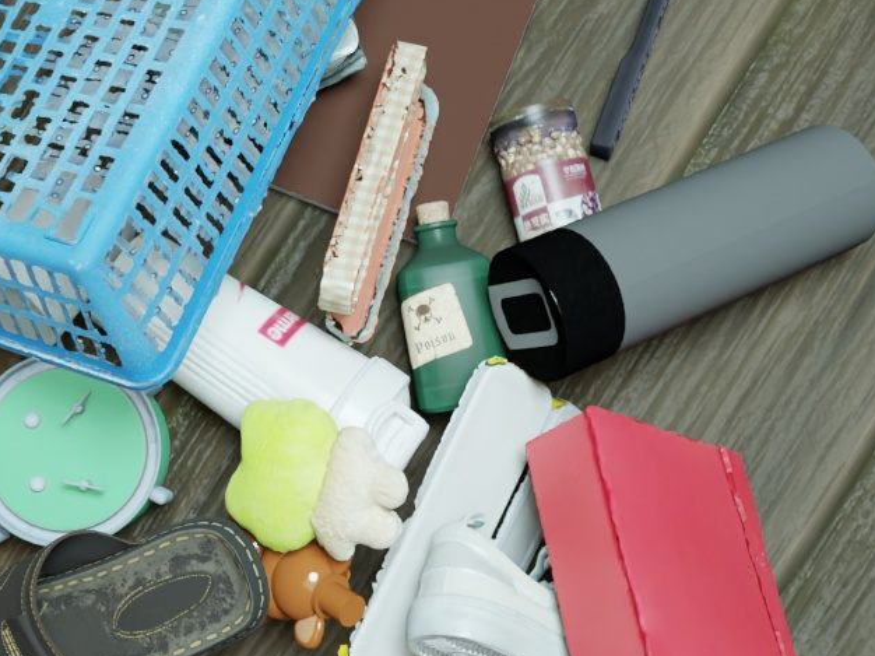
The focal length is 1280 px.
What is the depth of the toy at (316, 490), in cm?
73.8
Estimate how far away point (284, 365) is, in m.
0.76
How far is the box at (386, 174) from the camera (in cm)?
79.0
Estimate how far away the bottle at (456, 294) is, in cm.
82.0
